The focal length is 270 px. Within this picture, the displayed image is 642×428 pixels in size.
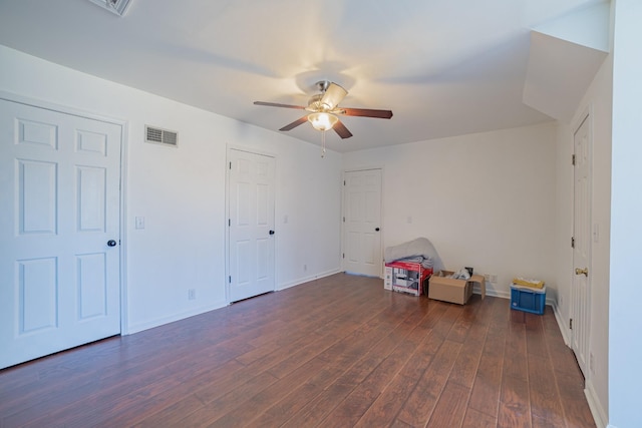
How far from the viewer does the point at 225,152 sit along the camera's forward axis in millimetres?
3658

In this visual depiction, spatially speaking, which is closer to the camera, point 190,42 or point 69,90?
point 190,42

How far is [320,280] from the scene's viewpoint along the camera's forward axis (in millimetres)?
5086

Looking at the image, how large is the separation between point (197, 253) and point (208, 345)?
1.19 meters

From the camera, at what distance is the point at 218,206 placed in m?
3.61

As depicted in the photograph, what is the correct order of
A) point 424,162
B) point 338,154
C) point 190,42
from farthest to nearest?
point 338,154, point 424,162, point 190,42

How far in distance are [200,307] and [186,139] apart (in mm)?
2084

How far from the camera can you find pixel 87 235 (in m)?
2.61

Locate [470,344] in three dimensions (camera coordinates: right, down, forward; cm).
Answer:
(147, 128, 266)

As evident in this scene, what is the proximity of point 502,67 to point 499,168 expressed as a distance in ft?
7.30

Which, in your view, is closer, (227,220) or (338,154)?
(227,220)

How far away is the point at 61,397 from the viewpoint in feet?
6.20

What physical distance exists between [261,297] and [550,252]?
415 centimetres

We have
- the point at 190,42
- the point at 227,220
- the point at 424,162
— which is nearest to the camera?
the point at 190,42

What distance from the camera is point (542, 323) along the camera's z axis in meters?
3.15

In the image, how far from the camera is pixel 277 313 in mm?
3436

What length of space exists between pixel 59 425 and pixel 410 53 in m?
3.45

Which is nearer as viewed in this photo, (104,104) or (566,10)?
(566,10)

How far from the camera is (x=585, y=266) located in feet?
7.04

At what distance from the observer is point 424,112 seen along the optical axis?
340 cm

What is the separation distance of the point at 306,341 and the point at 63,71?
3358 millimetres

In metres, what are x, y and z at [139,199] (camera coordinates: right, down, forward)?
(-1.95, -0.15, 2.91)

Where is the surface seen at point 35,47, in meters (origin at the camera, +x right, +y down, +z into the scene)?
(-2.26, -1.32, 2.15)
